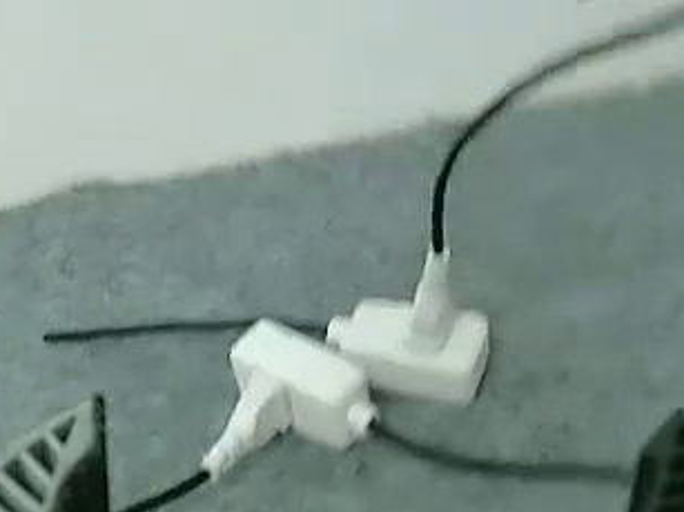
what depth is the surface at (518, 357) at
Give it in mm. A rough figure will do. Use a full sentence. -> The distance from the camera to the surface at (518, 357) is 379 millimetres.
The surface at (627, 401) or the surface at (38, 76): which one is nearer the camera? Use a full sentence. -> Comparing how far the surface at (627, 401) and the surface at (38, 76) are from the camera, the nearer is the surface at (627, 401).
Find the depth of the surface at (306, 368). Give it in mm. A rough figure will do. Use a full sentence. -> From the lens, the surface at (306, 368) is about 353 millimetres away.
Give me the depth of the surface at (3, 510). Give it in mm. A rough figure will do. Use a full sentence. -> In this image, the depth of the surface at (3, 510) is roughly 98 millimetres.
Give me the range from the camera to the surface at (18, 130). Give it in mm. A rough figure will do. Use a full sentence. -> The depth of the surface at (18, 130) is 496 millimetres.
